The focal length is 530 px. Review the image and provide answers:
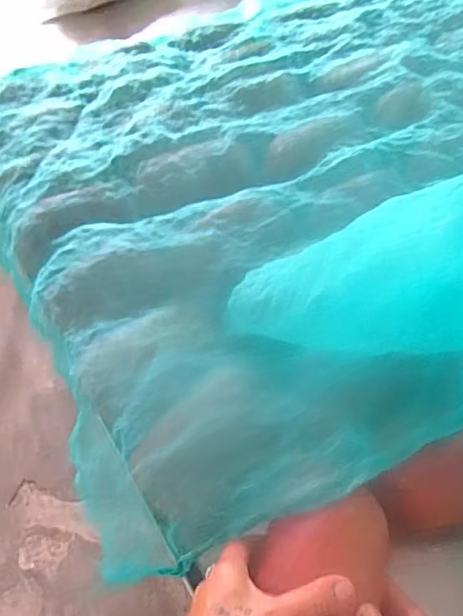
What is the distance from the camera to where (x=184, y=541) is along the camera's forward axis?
1.333 ft

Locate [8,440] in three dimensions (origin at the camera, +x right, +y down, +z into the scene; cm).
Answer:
(-60.9, 36.6, 143.9)

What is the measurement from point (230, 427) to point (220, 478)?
4.1 cm

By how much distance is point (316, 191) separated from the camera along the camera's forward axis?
1.951ft

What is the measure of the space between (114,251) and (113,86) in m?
0.331

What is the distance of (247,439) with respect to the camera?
41.4 centimetres

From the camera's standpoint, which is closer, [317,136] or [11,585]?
[317,136]

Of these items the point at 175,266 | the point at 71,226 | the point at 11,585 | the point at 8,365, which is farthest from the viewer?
the point at 8,365

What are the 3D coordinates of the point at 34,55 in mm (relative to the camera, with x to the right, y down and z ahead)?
(-391, -499, 1119)

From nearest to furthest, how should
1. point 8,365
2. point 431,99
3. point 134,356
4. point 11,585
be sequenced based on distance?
point 134,356, point 431,99, point 11,585, point 8,365

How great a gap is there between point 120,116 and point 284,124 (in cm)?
22.0

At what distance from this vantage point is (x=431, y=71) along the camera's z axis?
2.388 feet

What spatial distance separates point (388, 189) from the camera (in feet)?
1.965

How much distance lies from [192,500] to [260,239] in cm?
27.1

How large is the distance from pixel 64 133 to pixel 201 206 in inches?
9.83

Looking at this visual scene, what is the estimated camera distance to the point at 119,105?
2.438 ft

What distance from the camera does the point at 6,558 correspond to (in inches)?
48.15

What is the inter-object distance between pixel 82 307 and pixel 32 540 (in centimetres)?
96.1

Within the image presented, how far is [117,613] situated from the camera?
3.738ft

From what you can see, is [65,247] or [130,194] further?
[130,194]

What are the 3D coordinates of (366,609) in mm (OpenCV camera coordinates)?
(90, 200, 333)

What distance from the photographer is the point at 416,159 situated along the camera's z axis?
0.624 metres
